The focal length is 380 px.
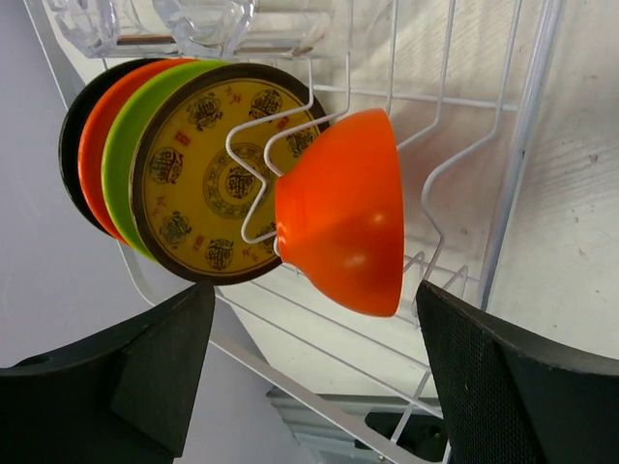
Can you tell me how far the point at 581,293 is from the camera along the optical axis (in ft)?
0.74

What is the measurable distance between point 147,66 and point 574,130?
24.3 centimetres

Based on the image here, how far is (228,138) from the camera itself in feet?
0.73

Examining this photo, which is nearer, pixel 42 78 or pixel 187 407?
pixel 187 407

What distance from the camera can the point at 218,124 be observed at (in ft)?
0.77

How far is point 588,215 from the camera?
20.6cm

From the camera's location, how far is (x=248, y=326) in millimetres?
512

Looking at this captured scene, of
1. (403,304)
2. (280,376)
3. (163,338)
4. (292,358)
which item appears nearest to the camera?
(163,338)

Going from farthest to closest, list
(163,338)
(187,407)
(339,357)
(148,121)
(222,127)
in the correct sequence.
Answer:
(339,357)
(222,127)
(148,121)
(187,407)
(163,338)

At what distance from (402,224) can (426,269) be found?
0.14 metres

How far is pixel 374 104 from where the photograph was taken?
0.25 meters

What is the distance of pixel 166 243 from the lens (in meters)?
0.24

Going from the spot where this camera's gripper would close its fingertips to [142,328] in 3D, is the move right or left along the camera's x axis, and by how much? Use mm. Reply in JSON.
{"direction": "left", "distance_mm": 45}

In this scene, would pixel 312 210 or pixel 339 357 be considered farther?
pixel 339 357

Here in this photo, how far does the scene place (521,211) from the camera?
0.743ft

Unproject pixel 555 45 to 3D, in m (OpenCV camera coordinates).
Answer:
(0.115, -0.093, 0.181)

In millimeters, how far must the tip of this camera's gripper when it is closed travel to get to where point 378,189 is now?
48

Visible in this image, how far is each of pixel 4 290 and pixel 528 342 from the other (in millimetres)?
503

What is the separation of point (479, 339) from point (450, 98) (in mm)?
165

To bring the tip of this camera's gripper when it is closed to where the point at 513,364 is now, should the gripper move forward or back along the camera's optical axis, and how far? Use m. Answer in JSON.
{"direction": "back", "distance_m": 0.064}

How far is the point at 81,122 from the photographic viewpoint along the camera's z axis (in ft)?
0.81

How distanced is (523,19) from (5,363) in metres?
0.53

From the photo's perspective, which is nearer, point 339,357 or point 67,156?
point 67,156

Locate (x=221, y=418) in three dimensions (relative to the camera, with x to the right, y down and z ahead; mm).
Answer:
(-131, 247, 518)

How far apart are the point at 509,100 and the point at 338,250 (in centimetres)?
12.8

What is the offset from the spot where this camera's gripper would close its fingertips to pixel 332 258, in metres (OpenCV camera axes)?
(0.008, -0.009, 0.024)

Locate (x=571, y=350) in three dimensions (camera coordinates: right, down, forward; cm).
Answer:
(5.8, 2.6, 8.6)
